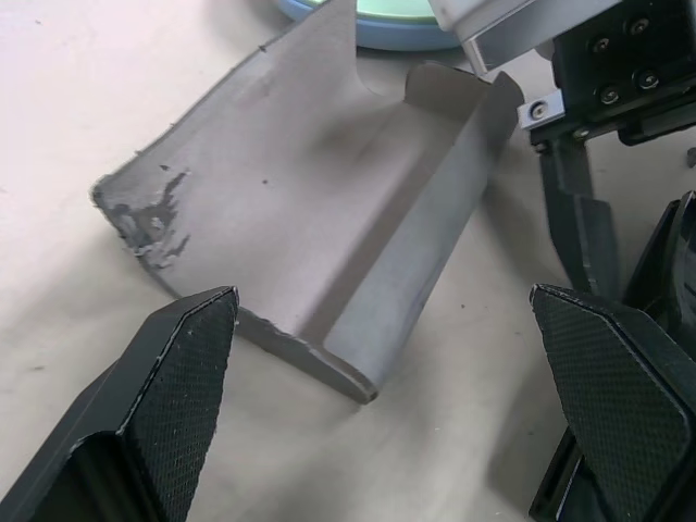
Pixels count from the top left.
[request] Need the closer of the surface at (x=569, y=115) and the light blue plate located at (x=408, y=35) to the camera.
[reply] The nearer one is the surface at (x=569, y=115).
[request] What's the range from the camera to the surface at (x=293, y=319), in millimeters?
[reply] Estimated at 153mm.
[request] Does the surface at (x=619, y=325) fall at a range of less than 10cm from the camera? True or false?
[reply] True.
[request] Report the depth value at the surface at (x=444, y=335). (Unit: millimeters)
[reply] Around 156mm.
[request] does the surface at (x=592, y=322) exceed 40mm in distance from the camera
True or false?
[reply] True.
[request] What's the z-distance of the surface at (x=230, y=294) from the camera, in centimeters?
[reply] The depth is 9.8cm.
